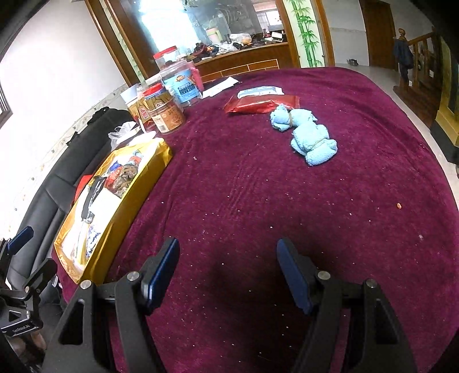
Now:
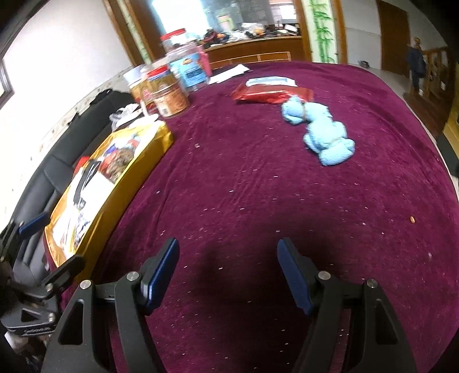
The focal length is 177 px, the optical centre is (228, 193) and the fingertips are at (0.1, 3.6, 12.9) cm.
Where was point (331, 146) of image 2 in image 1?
[315, 147]
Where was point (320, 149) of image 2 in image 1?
[306, 151]
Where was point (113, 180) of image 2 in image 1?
[119, 195]
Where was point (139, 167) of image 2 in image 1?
[143, 181]
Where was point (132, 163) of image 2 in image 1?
[137, 178]
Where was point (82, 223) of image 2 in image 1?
[92, 235]
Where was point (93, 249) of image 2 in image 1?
[105, 259]
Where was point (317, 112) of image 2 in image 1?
[302, 117]
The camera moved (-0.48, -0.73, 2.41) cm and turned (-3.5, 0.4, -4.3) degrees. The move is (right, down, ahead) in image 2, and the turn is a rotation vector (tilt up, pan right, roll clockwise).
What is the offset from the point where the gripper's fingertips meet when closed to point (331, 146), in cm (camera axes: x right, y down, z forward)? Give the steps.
In image 1: (315, 147)
Lens distortion: too large to triangulate
Estimated depth ≈ 17.5 cm
Right of the camera ≈ 11.9 cm
Down from the camera ≈ -5.4 cm
From the fingertips = (right, down, depth) − fingertips = (11.9, -5.4, 17.5) − (0.1, 3.6, 12.9) = (11.8, -9.0, 4.6) cm
Is that point where the fingertips would close? no
